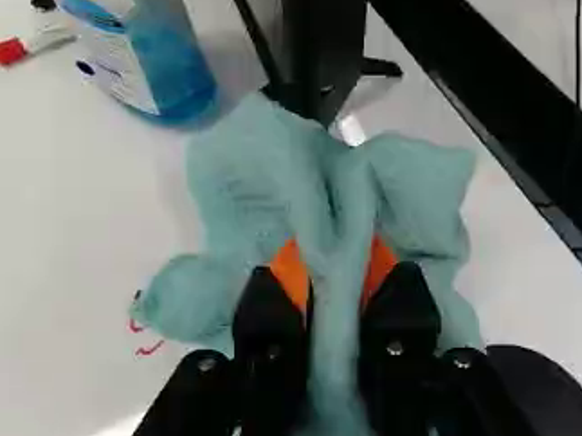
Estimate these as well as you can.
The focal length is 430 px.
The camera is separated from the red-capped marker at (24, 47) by 15.2 in.
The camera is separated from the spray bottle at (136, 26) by 10.2 in.
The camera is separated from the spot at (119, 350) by 10.7 in.
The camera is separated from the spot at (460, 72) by 14.4 in.
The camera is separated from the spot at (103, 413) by 10.1 in.
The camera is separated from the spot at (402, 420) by 4.3 in.
